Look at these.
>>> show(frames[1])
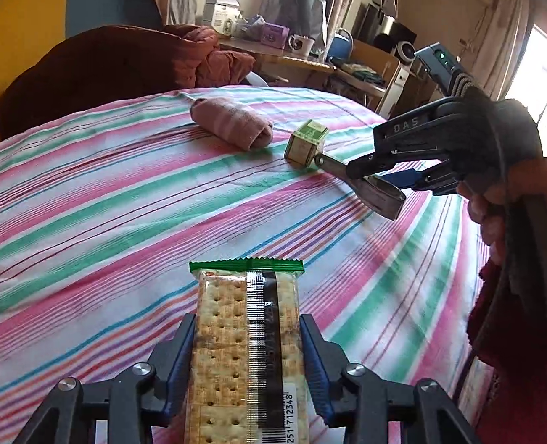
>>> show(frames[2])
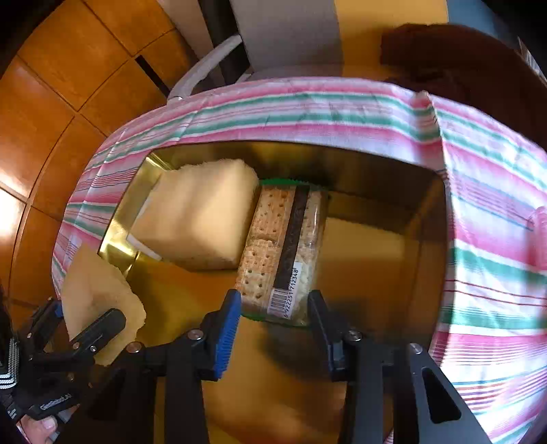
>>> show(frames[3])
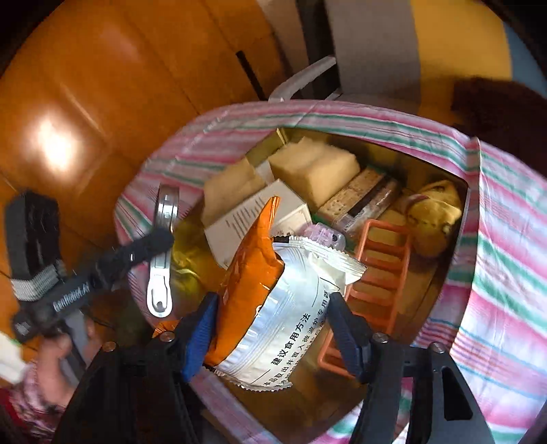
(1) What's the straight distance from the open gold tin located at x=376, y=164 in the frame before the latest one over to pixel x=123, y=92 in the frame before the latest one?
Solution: 41.7 inches
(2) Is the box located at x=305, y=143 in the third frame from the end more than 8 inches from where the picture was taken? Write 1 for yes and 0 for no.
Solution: 1
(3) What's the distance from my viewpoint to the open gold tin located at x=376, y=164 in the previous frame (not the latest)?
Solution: 4.4 inches
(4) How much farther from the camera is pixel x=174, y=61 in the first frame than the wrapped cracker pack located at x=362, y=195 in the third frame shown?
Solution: 6.1 inches
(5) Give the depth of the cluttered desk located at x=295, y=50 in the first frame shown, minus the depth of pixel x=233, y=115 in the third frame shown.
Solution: 18.8 inches
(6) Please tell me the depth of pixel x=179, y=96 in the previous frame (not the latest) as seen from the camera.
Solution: 16.9 inches
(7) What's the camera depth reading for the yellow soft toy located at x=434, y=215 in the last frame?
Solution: 5.5 inches
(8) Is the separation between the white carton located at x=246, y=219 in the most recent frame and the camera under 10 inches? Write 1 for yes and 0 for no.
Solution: 1
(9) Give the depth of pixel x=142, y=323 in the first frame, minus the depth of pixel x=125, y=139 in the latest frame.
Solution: -19.6 inches
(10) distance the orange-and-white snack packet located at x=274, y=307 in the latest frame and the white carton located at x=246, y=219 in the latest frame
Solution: 4.8 inches
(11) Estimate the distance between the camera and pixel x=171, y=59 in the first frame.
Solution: 14.4 inches
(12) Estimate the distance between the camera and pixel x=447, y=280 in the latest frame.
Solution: 6.2 inches
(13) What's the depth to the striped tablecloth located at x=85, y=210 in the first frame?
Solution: 6.2 inches
